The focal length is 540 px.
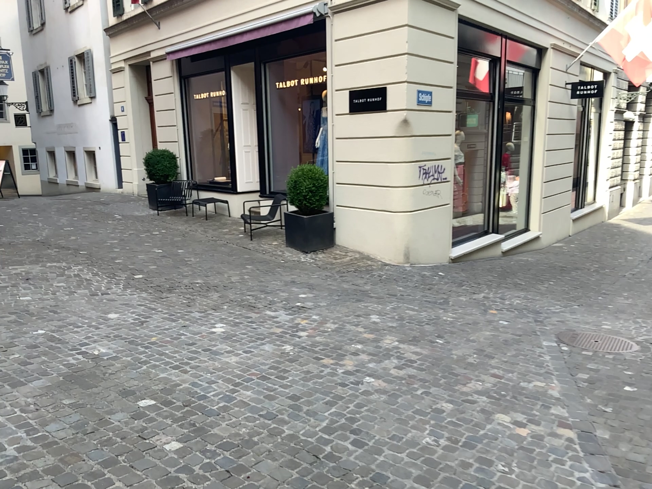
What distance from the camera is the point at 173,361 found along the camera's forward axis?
3.98 meters

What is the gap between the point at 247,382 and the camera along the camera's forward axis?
3.68 m

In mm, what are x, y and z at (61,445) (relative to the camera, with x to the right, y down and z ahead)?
(-1291, 1000, 2711)

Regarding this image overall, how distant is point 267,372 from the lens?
3.88m

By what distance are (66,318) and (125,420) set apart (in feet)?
7.21

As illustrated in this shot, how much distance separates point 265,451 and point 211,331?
210 centimetres

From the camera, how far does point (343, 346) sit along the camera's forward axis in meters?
4.55

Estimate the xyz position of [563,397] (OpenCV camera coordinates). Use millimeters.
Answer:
(1670, 1051, 3752)

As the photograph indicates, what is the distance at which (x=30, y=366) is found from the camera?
371cm

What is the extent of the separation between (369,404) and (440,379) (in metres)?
0.78

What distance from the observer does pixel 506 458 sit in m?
2.87

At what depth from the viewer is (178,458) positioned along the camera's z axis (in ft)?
8.76

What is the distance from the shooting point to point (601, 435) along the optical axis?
3178 millimetres

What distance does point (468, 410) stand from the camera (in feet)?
11.3

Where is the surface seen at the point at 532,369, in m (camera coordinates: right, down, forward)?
(1.68, 0.99, 4.32)
